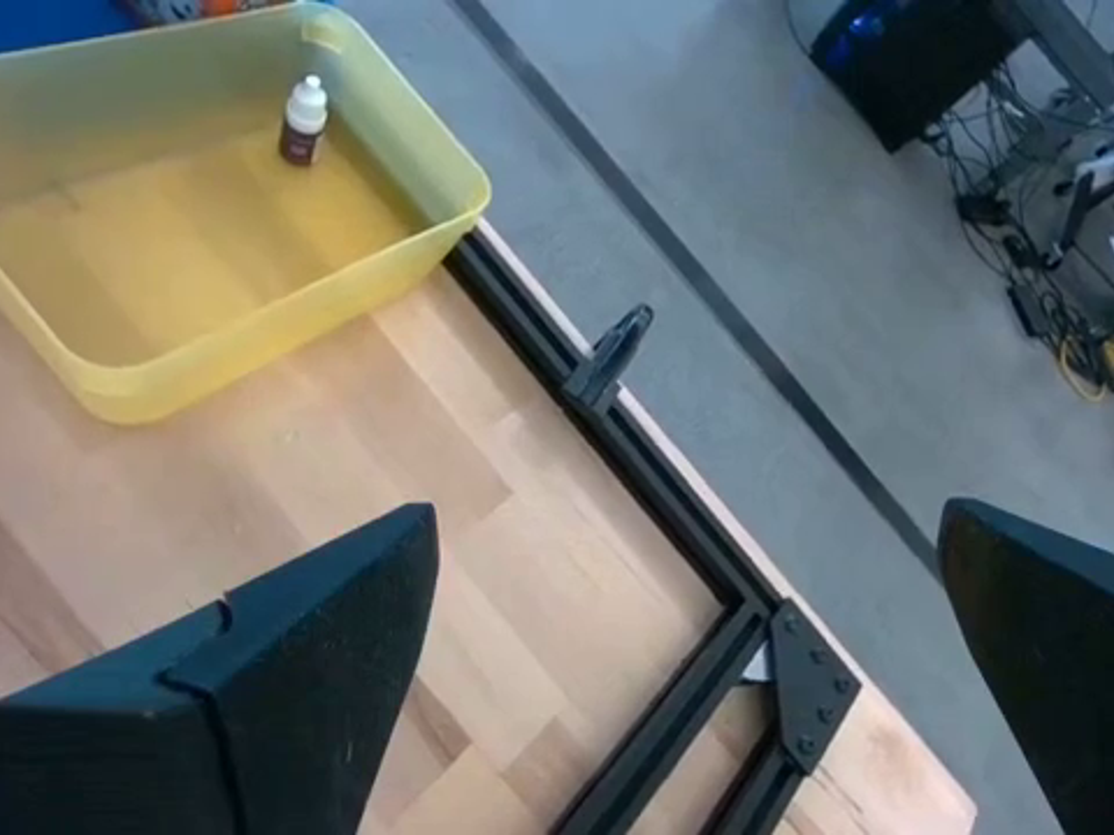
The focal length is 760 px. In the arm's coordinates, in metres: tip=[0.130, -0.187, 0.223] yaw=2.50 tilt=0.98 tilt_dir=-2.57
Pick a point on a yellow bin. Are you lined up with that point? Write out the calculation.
Yellow bin: at (168, 253)
Spot straight below the gripper: (385, 733)
Offset right in the image ≈ -0.125 m
Offset up in the image ≈ 0.184 m
Image right, in the arm's axes = (cos(yaw), sin(yaw)) = (cos(2.50), sin(2.50)) = (-0.801, 0.598)
Image up, in the arm's axes = (-sin(yaw), cos(yaw)) = (-0.598, -0.801)
Move = offset right × image right + offset up × image up = -0.125 × (-0.801, 0.598) + 0.184 × (-0.598, -0.801) = (-0.010, -0.222) m
Target = tip + move = (0.130, -0.187) + (-0.010, -0.222) = (0.120, -0.409) m
Distance to move = √((-0.010)² + (-0.222)²) = 0.222 m
Lined up (within 0.02 m)? 0.222 ≥ 0.02, so no
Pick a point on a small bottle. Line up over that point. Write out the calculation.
Small bottle: at (302, 128)
Spot straight below the gripper: (385, 733)
Offset right in the image ≈ -0.088 m
Offset up in the image ≈ 0.255 m
Image right, in the arm's axes = (cos(yaw), sin(yaw)) = (cos(2.50), sin(2.50)) = (-0.801, 0.598)
Image up, in the arm's axes = (-sin(yaw), cos(yaw)) = (-0.598, -0.801)
Move = offset right × image right + offset up × image up = -0.088 × (-0.801, 0.598) + 0.255 × (-0.598, -0.801) = (-0.082, -0.257) m
Target = tip + move = (0.130, -0.187) + (-0.082, -0.257) = (0.048, -0.444) m
Distance to move = √((-0.082)² + (-0.257)²) = 0.270 m
Already lined up (within 0.02 m)? 0.270 ≥ 0.02, so no
